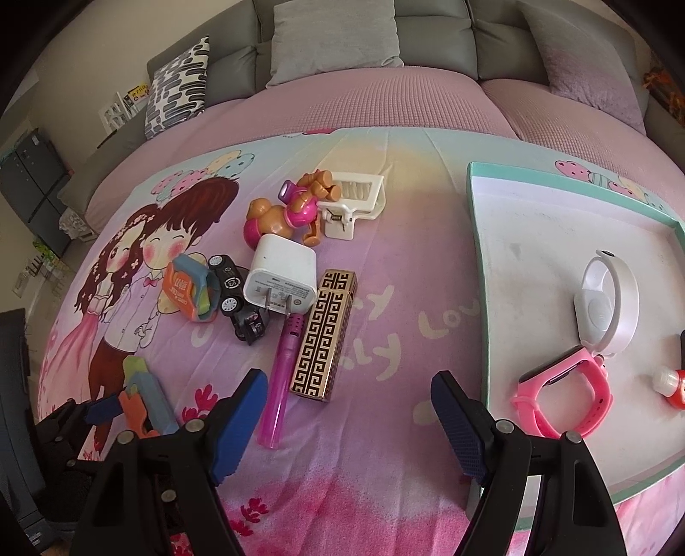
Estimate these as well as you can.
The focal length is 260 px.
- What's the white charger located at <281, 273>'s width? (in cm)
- 3.9 centimetres.
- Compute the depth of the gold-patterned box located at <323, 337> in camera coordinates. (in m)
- 0.145 metres.
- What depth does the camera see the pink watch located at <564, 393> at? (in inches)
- 4.1 inches.
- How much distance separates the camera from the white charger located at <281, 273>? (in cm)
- 14.1 centimetres.
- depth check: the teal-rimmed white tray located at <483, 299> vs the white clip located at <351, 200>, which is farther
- The white clip.
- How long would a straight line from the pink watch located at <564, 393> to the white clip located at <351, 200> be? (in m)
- 0.188 metres.
